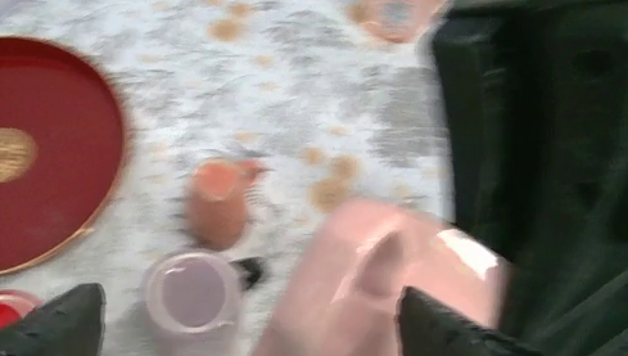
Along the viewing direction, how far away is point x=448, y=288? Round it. 6 inches
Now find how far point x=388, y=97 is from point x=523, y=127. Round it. 21 inches
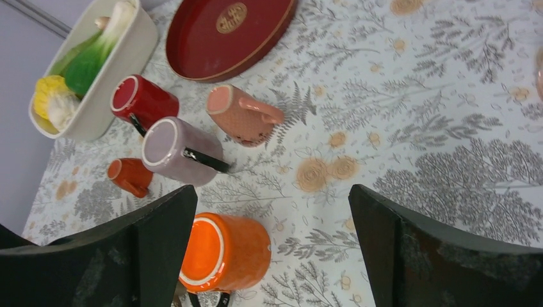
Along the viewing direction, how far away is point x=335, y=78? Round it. 15 inches
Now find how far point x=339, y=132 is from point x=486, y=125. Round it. 6 inches
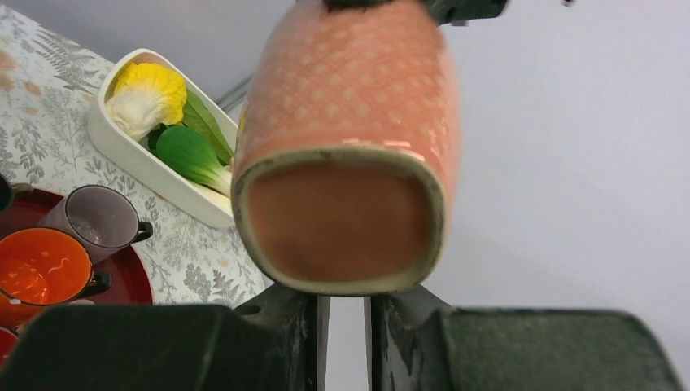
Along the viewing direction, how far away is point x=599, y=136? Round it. 22 inches
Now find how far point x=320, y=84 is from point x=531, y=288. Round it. 24 inches
